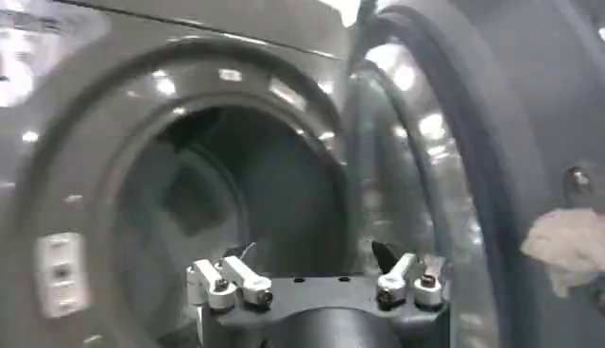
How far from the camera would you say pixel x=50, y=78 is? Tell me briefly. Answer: Its depth is about 35.2 cm.
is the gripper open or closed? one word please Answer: open
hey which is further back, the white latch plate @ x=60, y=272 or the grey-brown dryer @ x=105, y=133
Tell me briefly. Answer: The grey-brown dryer.
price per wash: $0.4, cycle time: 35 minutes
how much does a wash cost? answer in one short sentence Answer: a wash costs $0.4.
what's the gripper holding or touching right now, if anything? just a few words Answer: nothing that i can see
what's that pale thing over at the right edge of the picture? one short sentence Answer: it looks like a crumpled, whitish piece of cloth or paper.
